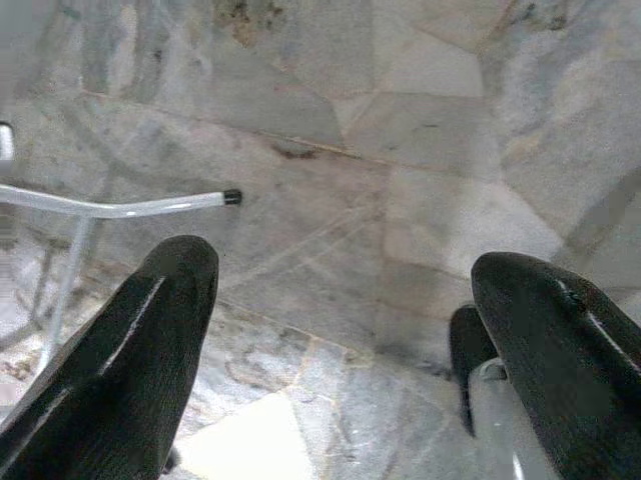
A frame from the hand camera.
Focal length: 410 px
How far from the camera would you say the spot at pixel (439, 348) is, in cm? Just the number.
62.3
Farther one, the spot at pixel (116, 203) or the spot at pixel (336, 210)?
spot at pixel (116, 203)
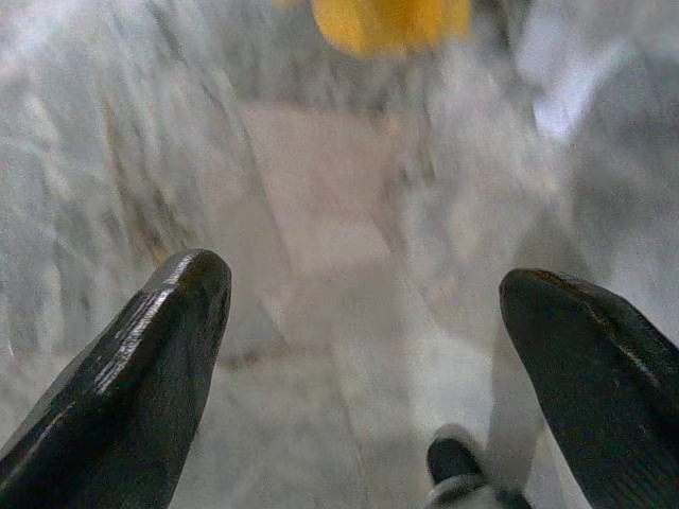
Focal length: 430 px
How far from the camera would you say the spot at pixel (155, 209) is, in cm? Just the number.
87.5
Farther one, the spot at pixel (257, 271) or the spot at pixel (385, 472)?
spot at pixel (257, 271)
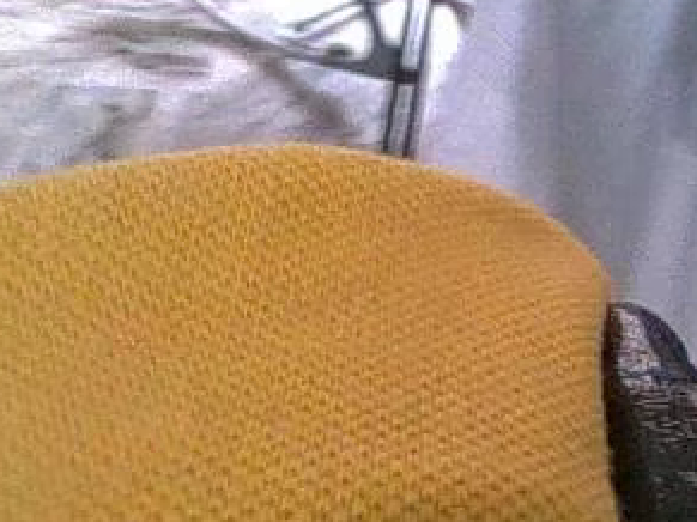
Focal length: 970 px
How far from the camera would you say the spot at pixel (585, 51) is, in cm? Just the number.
63.7
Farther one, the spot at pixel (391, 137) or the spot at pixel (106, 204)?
spot at pixel (391, 137)
